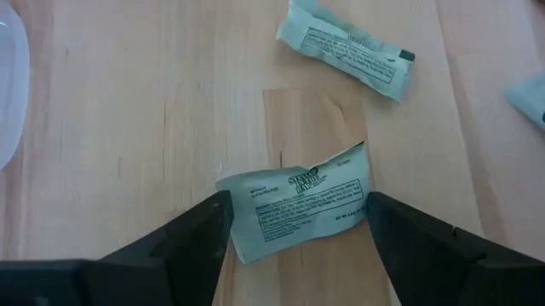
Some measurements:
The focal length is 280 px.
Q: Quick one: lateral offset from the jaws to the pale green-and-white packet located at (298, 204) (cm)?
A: About 0.1 cm left, I think.
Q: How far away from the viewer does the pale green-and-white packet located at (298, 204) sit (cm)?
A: I'd estimate 10.7 cm.
